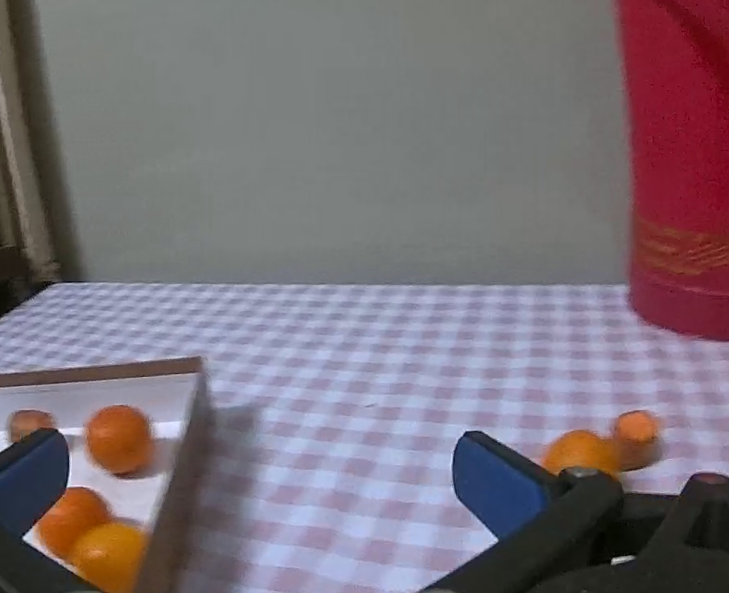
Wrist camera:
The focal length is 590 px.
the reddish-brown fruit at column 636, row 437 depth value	0.273 meters
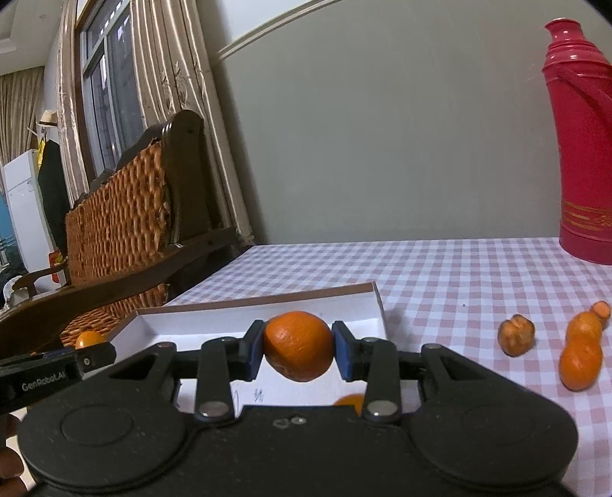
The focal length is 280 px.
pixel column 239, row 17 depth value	0.580 meters
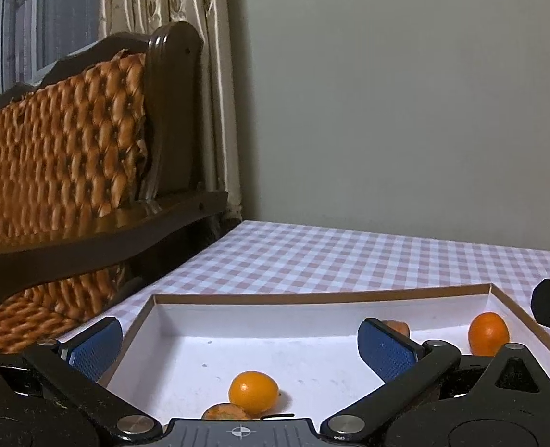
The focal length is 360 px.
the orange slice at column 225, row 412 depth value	0.196 meters
